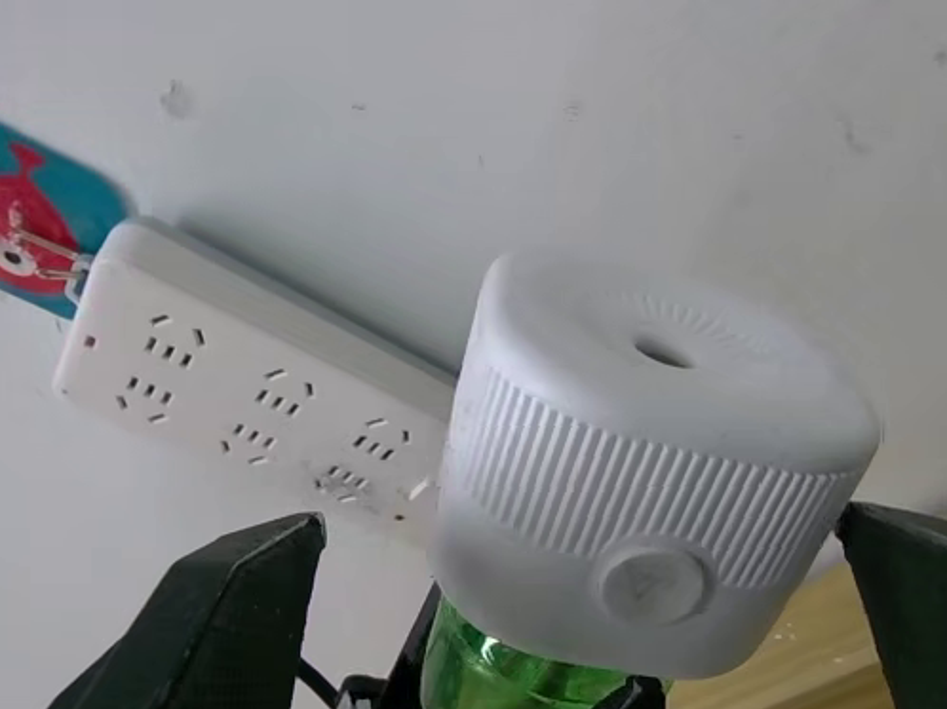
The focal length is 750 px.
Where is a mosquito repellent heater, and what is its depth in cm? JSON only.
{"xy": [649, 491], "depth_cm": 8.1}
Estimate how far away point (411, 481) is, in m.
0.310
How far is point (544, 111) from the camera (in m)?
0.227
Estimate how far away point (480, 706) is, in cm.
12.6
